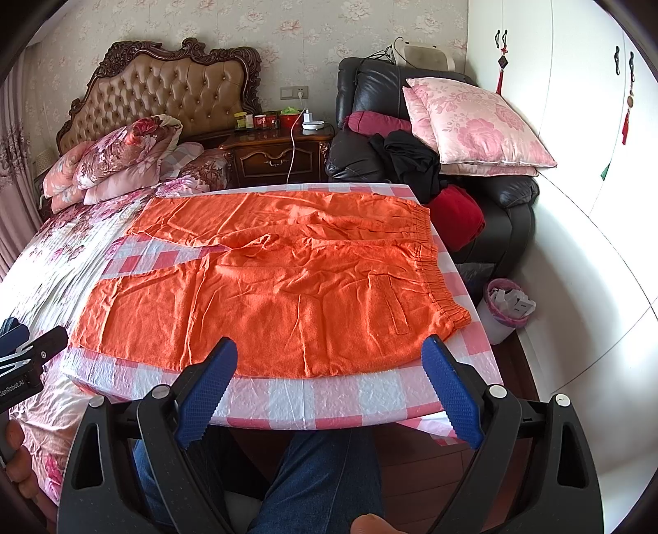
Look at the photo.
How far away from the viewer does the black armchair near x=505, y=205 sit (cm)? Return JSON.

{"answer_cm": 80.0}

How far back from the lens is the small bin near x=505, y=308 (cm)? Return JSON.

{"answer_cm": 80.1}

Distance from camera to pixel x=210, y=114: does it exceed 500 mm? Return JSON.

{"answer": true}

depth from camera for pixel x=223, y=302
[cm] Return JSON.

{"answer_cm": 38.0}

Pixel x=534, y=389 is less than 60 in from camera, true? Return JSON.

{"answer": true}

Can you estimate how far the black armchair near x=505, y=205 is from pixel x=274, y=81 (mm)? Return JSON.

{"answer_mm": 1412}

